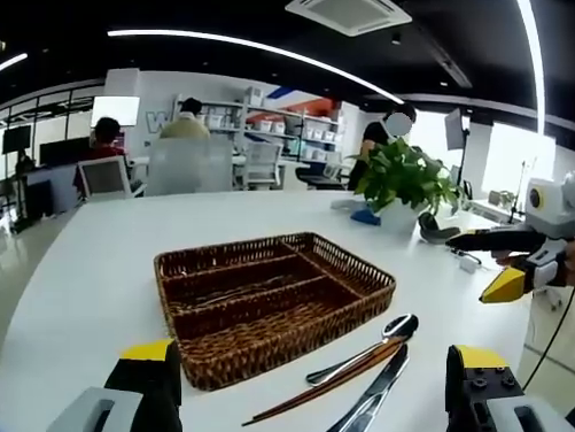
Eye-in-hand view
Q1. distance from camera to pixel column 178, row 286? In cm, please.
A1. 32.1 centimeters

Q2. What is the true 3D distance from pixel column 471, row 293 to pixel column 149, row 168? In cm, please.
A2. 131.6 centimeters

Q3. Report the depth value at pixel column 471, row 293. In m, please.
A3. 0.404 meters

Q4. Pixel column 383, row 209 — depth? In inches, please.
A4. 31.2 inches

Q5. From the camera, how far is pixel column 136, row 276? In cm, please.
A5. 37.7 centimeters

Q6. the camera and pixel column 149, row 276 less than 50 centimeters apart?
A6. Yep

